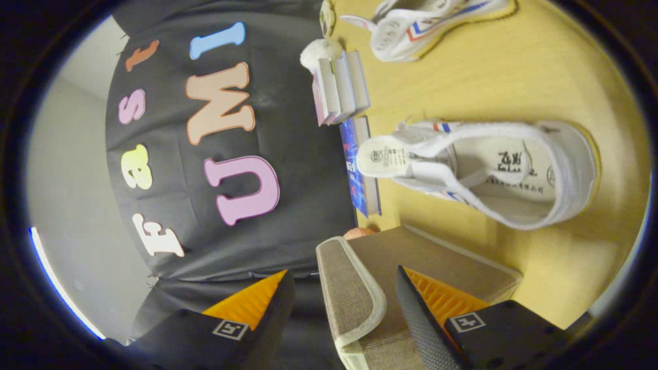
(1) Ranking the white plush toy at <321, 51> and the beige fabric storage box at <450, 260> by distance from the camera, which comes out farther?
Solution: The white plush toy.
(2) Work out whether the spot at pixel <213, 141> or the white canvas shoe at <495, 168> is the more distant one.
Solution: The spot at pixel <213, 141>.
(3) What is the distance between the camera and the spot at pixel <430, 57>? A rough figure will do. Spell it out.
Solution: Nineteen centimetres.
(4) Out of the spot at pixel <262, 243> and the spot at pixel <468, 101>, which is closer in?
Solution: The spot at pixel <468, 101>.
(5) What's the depth to the spot at pixel <318, 288>? A rough figure will do. Spell it out.
Solution: Eighty-six centimetres.
(6) From this vantage point, how far off is the spot at pixel <300, 180>? A rough figure will do. Spell it out.
Solution: Ninety-one centimetres.
(7) What distance separates the beige fabric storage box at <450, 260> from the white plush toy at <321, 51>? A rough figure will do. Spell it out.
Solution: Sixty centimetres.
(8) What depth does the camera see the spot at pixel <384, 219> at? A rough figure will do. Spell it out.
Solution: Fifty-four centimetres.
